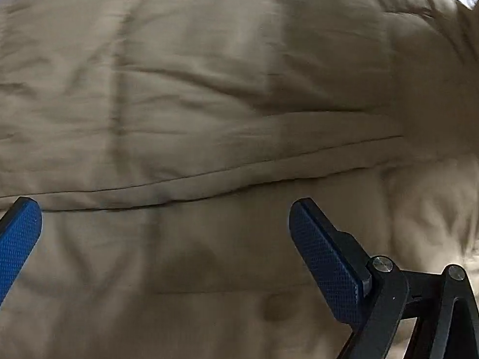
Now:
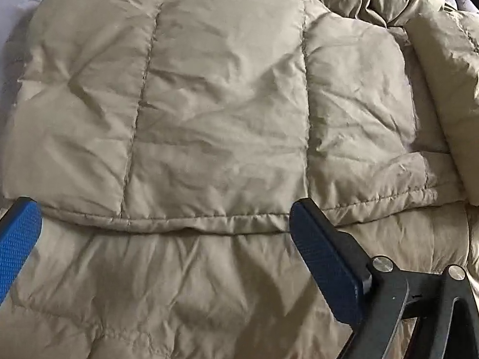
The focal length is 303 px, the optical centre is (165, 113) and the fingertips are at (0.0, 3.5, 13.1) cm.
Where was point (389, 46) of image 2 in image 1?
[234, 2]
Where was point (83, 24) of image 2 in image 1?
out of view
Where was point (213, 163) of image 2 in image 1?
[25, 150]
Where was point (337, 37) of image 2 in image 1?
[161, 11]
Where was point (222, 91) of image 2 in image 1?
[36, 91]
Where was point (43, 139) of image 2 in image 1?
out of view
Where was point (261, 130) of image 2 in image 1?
[62, 118]
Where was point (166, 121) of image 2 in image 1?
out of view
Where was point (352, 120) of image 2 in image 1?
[158, 92]
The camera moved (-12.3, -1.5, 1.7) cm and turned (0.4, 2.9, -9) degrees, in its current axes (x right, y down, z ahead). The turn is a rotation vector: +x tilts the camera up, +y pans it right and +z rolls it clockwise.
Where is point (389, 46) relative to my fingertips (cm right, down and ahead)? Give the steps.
In image 1: (234, 2)
Lens distortion: too large to triangulate
Estimated depth: about 17.8 cm
Right of the camera: about 17.0 cm
Down from the camera: about -5.1 cm
Offset = (right, down, depth) - fingertips = (17.0, -5.1, 17.8) - (0.0, 3.5, 13.1) = (17.0, -8.6, 4.7) cm
Would the fingertips close on that exact spot? no
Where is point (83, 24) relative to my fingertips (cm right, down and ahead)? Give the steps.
In image 1: out of view, so can't triangulate
Estimated depth: about 18.5 cm
Right of the camera: about -5.3 cm
Down from the camera: about -5.7 cm
Offset = (right, down, depth) - fingertips = (-5.3, -5.7, 18.5) - (0.0, 3.5, 13.1) = (-5.3, -9.2, 5.4) cm
Would the fingertips close on that exact spot? no
